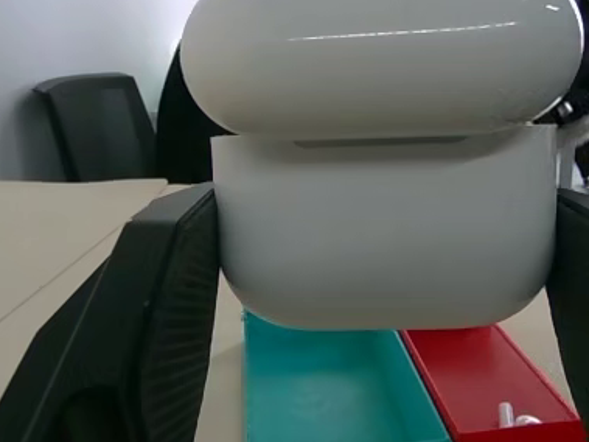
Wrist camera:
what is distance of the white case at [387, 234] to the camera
The depth is 86 millimeters.
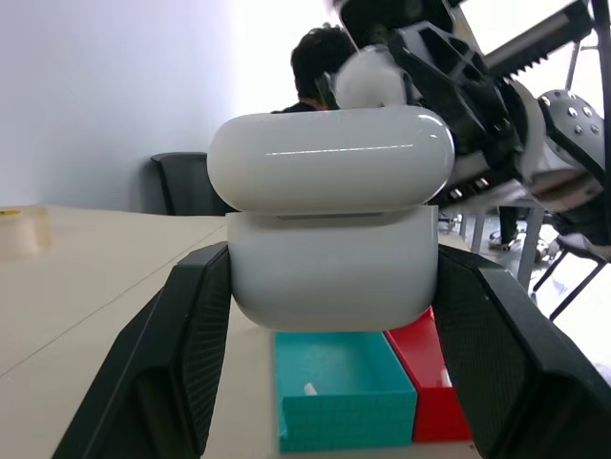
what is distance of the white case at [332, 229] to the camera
The depth is 87 millimeters.
